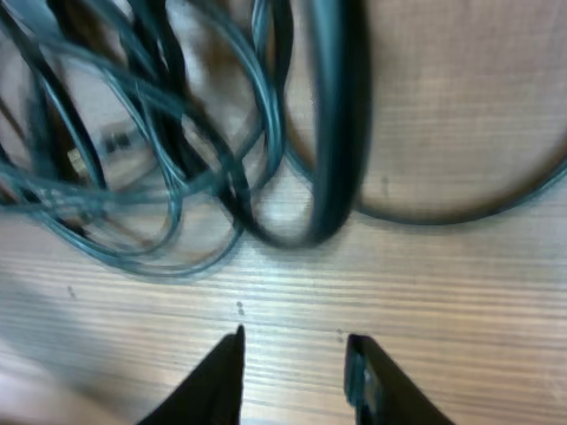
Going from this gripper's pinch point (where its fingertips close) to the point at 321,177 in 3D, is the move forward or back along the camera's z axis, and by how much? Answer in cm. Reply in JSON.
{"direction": "forward", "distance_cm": 5.2}

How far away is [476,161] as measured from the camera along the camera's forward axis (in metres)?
0.128

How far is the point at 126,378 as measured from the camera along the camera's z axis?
11.13 inches

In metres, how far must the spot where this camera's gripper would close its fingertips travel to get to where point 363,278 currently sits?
0.081

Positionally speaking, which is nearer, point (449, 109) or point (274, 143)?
point (449, 109)

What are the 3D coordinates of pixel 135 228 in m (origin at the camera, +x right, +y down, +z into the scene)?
(-0.075, 0.008, 0.196)

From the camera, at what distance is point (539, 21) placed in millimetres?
103

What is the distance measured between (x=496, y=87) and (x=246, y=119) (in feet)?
0.283

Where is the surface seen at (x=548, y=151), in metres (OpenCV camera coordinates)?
(0.086, -0.020, 0.120)

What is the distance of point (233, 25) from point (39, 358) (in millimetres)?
306

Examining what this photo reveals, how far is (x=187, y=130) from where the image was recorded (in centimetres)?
15.6

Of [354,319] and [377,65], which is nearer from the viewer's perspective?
[377,65]

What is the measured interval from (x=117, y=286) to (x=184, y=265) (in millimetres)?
55

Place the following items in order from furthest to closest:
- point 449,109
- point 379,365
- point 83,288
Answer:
point 83,288, point 449,109, point 379,365

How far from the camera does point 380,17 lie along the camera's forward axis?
11.5 cm

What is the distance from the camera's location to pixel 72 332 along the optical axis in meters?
0.270

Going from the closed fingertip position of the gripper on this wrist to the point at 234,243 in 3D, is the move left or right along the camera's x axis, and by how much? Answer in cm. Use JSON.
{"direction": "left", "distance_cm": 2.7}

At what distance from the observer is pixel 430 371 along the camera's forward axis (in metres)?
0.188

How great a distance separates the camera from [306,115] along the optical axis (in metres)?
0.138

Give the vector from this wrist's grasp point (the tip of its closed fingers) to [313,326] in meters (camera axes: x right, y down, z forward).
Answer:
(0.012, 0.023, 0.100)

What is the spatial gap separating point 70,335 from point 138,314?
77 millimetres

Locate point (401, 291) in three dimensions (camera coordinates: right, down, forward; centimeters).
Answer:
(5.2, 3.5, 16.7)

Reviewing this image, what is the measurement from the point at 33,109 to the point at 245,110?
0.332 ft

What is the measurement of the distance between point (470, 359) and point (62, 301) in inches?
9.62

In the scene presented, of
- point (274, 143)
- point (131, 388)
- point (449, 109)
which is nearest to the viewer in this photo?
point (449, 109)

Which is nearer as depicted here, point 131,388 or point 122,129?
point 122,129

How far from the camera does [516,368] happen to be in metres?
0.170
